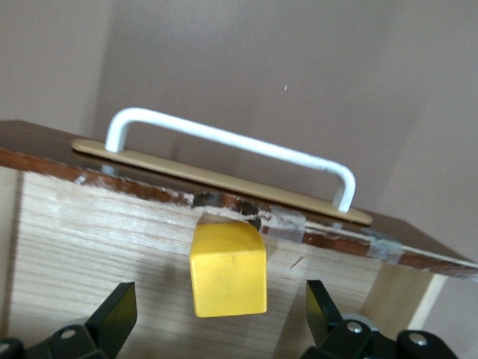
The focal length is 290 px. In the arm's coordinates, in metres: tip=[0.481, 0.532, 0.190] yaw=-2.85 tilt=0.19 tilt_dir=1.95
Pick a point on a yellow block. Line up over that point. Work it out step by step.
Yellow block: pixel (228, 250)
Spot straight below the gripper: (222, 265)
Error right in the image ~ 0.004 m
Error up in the image ~ 0.008 m
Image right, in the arm's axes = (cos(yaw), sin(yaw)) = (cos(-2.85), sin(-2.85)) = (-0.958, -0.287)
Image up, in the arm's axes = (-sin(yaw), cos(yaw)) = (0.287, -0.958)
Move = error right * image right + error up * image up = 0.004 * (-0.958, -0.287) + 0.008 * (0.287, -0.958) = (-0.002, -0.009) m
Target = tip + move = (0.481, 0.532) + (-0.002, -0.009) = (0.479, 0.523) m
Length of the move = sqrt((-0.002)**2 + (-0.009)**2) = 0.009 m
Lined up to begin with (within 0.02 m)? 0.009 < 0.02, so yes
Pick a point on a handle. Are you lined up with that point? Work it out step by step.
Handle: pixel (130, 115)
Spot straight below the gripper: (222, 265)
Error right in the image ~ -0.054 m
Error up in the image ~ 0.091 m
Image right, in the arm's axes = (cos(yaw), sin(yaw)) = (cos(-2.85), sin(-2.85)) = (-0.958, -0.287)
Image up, in the arm's axes = (-sin(yaw), cos(yaw)) = (0.287, -0.958)
Move = error right * image right + error up * image up = -0.054 * (-0.958, -0.287) + 0.091 * (0.287, -0.958) = (0.078, -0.072) m
Target = tip + move = (0.481, 0.532) + (0.078, -0.072) = (0.559, 0.460) m
Length of the move = sqrt(0.078**2 + (-0.072)**2) = 0.106 m
Lined up (within 0.02 m)? 0.106 >= 0.02, so no
